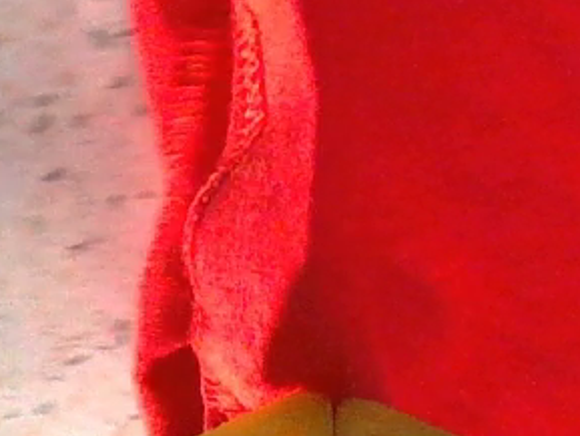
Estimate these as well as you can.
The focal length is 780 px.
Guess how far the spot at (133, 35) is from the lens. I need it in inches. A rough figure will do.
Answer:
~5 inches.
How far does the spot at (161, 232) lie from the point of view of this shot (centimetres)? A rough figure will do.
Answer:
~13 centimetres.
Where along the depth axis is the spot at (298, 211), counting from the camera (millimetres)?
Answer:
~137 millimetres.
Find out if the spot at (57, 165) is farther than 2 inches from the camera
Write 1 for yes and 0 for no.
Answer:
1
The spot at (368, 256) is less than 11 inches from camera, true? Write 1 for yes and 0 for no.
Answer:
1
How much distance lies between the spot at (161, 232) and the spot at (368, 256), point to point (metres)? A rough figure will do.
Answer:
~0.04 metres.
